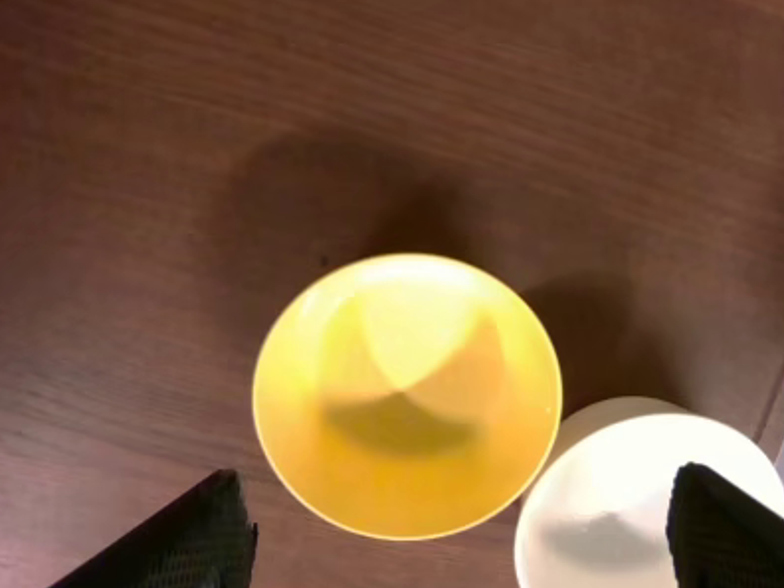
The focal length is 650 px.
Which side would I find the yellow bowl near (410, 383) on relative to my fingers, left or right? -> Left
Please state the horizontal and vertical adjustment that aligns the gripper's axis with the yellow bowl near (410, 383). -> 0.026 m left / 0.103 m down
